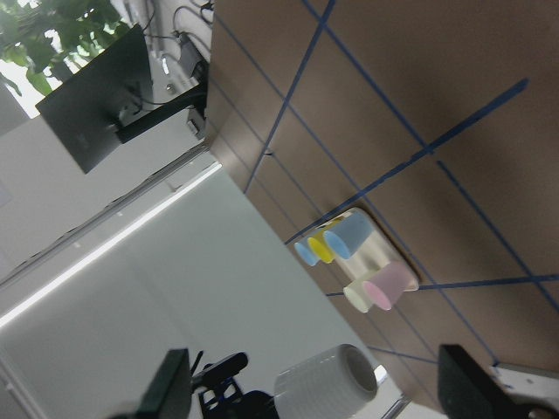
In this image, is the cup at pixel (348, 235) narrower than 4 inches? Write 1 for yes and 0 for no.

1

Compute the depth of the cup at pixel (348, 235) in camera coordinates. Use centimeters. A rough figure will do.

Approx. 82 centimeters.

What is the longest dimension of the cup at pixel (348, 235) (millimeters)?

Approx. 99 millimeters.

